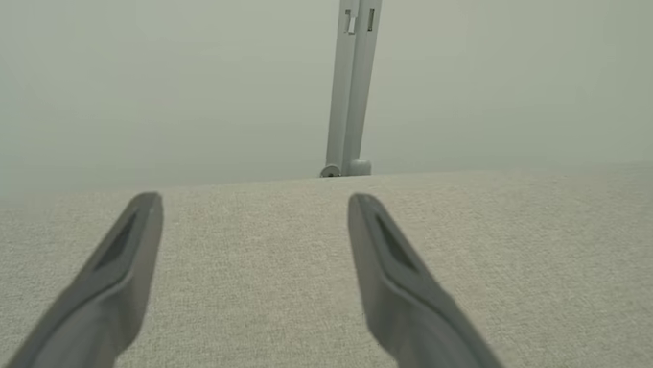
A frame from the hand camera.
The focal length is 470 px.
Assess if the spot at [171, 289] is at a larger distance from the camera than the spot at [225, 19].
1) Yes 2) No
2)
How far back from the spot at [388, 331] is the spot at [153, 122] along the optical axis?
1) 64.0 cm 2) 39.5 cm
1)
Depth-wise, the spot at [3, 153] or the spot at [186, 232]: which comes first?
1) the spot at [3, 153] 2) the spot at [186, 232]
2)
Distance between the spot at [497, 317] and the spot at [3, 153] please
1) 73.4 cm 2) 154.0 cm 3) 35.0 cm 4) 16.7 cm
1)
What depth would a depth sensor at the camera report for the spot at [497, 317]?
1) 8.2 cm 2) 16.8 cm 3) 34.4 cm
3)
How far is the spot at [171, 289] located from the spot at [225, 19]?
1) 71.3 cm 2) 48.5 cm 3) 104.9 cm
2)
